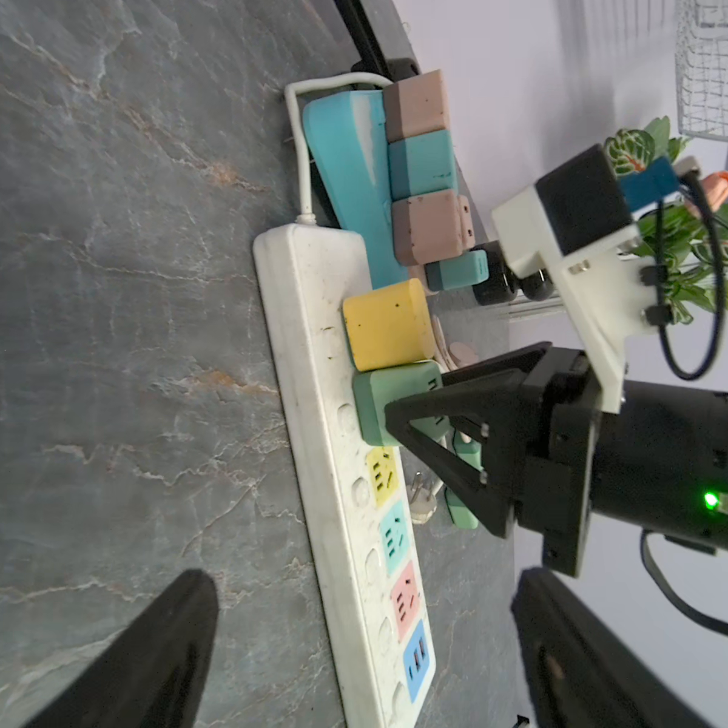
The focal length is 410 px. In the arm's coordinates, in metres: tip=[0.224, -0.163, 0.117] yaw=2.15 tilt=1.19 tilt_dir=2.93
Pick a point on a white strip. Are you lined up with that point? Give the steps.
White strip: at (320, 390)
Going straight down, the gripper lands at: (107, 549)
Offset right in the picture ≈ 0.082 m
Offset up in the picture ≈ 0.063 m
Picture right, in the arm's axes = (cos(yaw), sin(yaw)) = (cos(2.15), sin(2.15)) = (-0.547, 0.837)
Picture up, in the arm's axes = (-sin(yaw), cos(yaw)) = (-0.837, -0.547)
Move = offset right · picture right + offset up · picture up = 0.082 · (-0.547, 0.837) + 0.063 · (-0.837, -0.547) = (-0.098, 0.034) m
Goal = tip + move = (0.224, -0.163) + (-0.098, 0.034) = (0.126, -0.129) m
Distance to move = √((-0.098)² + 0.034²) = 0.104 m
Lined up (within 0.02 m)? 0.104 ≥ 0.02, so no
